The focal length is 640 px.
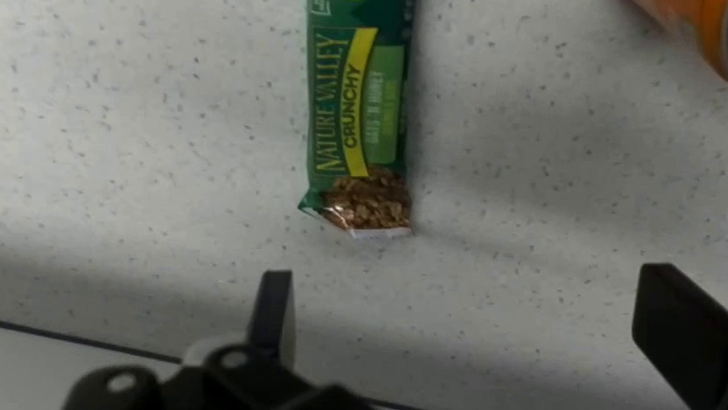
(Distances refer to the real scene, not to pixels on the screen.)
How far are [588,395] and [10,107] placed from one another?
360mm

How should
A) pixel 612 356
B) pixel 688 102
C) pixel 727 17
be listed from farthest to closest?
pixel 612 356 → pixel 688 102 → pixel 727 17

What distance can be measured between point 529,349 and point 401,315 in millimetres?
82

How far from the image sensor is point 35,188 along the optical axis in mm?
303

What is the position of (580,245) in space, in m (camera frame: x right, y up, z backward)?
(0.112, -0.021, -0.333)

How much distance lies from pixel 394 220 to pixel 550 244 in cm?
8.7

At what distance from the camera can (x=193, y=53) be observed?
26.8cm

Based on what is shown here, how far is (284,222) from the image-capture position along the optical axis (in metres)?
0.32

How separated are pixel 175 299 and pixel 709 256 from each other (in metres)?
0.29

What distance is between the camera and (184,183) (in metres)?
0.30

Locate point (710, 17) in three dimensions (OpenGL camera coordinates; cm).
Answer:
(8.7, 4.7, -16.5)

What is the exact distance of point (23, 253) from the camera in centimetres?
32.6

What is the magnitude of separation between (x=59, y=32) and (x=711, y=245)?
32.7 cm

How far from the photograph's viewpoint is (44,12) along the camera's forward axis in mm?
256

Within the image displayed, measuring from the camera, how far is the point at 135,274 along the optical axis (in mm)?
336

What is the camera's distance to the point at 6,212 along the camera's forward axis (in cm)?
31.1

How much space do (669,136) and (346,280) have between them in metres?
0.17

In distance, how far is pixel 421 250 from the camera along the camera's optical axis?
33.2 centimetres

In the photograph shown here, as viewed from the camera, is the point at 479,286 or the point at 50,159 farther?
the point at 479,286

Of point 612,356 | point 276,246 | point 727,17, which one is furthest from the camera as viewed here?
point 612,356

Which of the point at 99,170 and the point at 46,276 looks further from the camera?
the point at 46,276

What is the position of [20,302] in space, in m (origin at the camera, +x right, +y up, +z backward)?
(-0.190, -0.054, -0.345)
